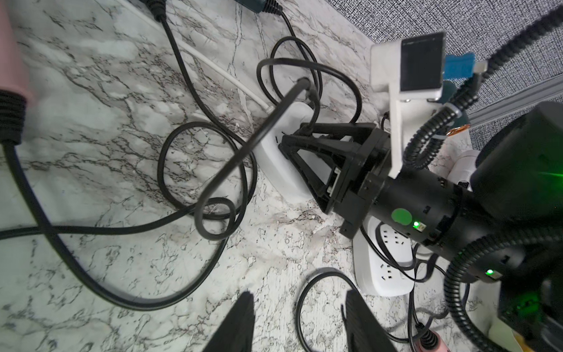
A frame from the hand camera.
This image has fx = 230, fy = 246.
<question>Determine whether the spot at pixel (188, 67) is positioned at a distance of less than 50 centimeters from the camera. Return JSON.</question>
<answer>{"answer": true}</answer>
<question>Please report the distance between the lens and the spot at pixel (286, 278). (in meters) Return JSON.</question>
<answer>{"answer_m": 0.241}</answer>
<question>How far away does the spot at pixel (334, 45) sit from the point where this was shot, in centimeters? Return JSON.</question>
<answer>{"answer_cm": 39.1}</answer>
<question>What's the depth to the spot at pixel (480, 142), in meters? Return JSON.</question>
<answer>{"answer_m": 0.703}</answer>
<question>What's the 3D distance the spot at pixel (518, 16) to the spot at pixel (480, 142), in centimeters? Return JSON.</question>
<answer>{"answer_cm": 36.8}</answer>
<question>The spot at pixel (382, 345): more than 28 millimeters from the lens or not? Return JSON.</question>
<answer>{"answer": true}</answer>
